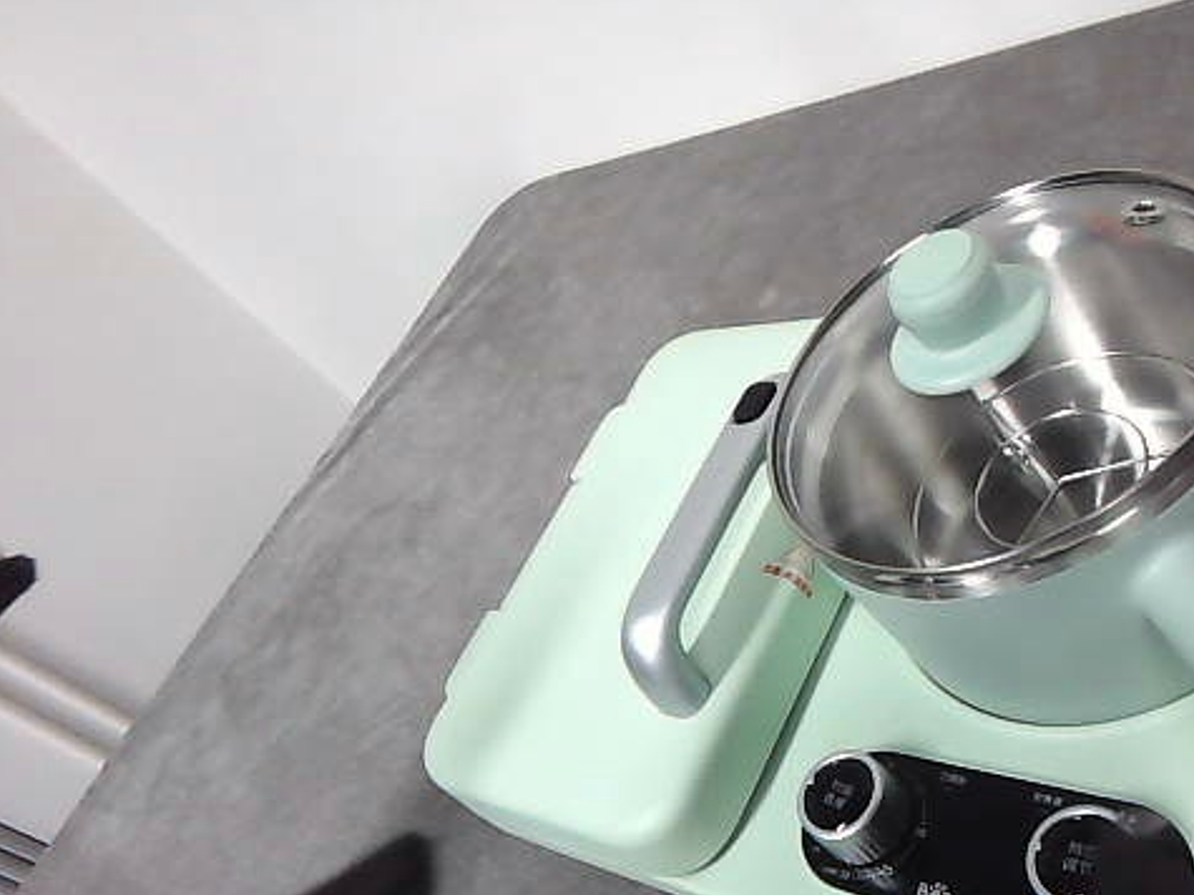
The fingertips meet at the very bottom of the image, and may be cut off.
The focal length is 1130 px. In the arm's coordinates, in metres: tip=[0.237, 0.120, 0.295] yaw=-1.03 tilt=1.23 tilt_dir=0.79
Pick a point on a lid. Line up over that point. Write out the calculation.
Lid: at (1024, 383)
Where the gripper would land: below the image
Offset right in the image ~ 0.016 m
Offset up in the image ~ 0.219 m
Image right, in the arm's axes = (cos(yaw), sin(yaw)) = (cos(-1.03), sin(-1.03)) = (0.515, -0.857)
Image up, in the arm's axes = (-sin(yaw), cos(yaw)) = (0.857, 0.515)
Move = offset right * image right + offset up * image up = 0.016 * (0.515, -0.857) + 0.219 * (0.857, 0.515) = (0.196, 0.099) m
Target = tip + move = (0.237, 0.120) + (0.196, 0.099) = (0.433, 0.219) m
Distance to move = sqrt(0.196**2 + 0.099**2) = 0.220 m
Lined up to begin with (within 0.02 m)? 0.220 >= 0.02, so no
